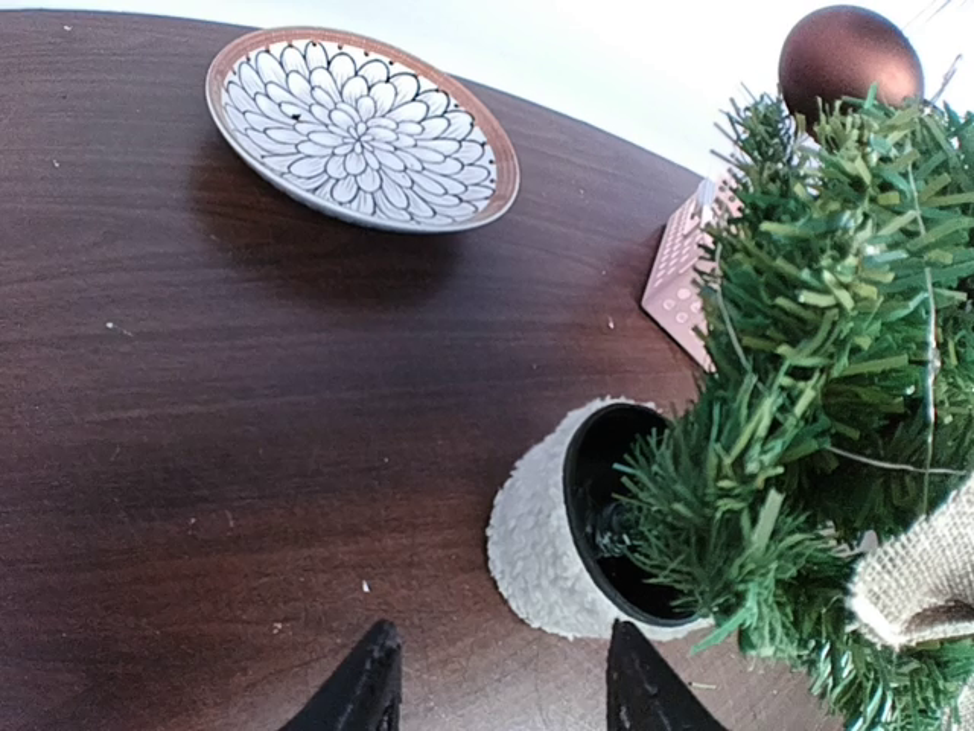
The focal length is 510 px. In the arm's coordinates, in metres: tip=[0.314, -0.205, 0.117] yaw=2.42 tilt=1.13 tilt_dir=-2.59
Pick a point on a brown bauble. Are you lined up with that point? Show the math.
Brown bauble: at (843, 49)
Spot straight below the gripper: (354, 662)
Gap right in the image ≈ 0.039 m
Gap up in the image ≈ 0.122 m
Image right, in the arm's axes = (cos(yaw), sin(yaw)) = (cos(2.42), sin(2.42)) = (-0.751, 0.661)
Image up, in the arm's axes = (-sin(yaw), cos(yaw)) = (-0.661, -0.751)
Move = gap right · image right + gap up · image up = 0.039 · (-0.751, 0.661) + 0.122 · (-0.661, -0.751) = (-0.110, -0.066) m
Target = tip + move = (0.314, -0.205) + (-0.110, -0.066) = (0.204, -0.271) m
Length of the move = √((-0.110)² + (-0.066)²) = 0.128 m
Lined up (within 0.02 m)? 0.128 ≥ 0.02, so no
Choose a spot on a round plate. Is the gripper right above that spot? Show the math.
Round plate: at (343, 121)
Spot straight below the gripper: (354, 662)
Gap right in the image ≈ -0.071 m
Gap up in the image ≈ 0.299 m
Image right, in the arm's axes = (cos(yaw), sin(yaw)) = (cos(2.42), sin(2.42)) = (-0.751, 0.661)
Image up, in the arm's axes = (-sin(yaw), cos(yaw)) = (-0.661, -0.751)
Move = gap right · image right + gap up · image up = -0.071 · (-0.751, 0.661) + 0.299 · (-0.661, -0.751) = (-0.144, -0.271) m
Target = tip + move = (0.314, -0.205) + (-0.144, -0.271) = (0.170, -0.476) m
Length of the move = √((-0.144)² + (-0.271)²) = 0.307 m
Lined up (within 0.02 m)? 0.307 ≥ 0.02, so no
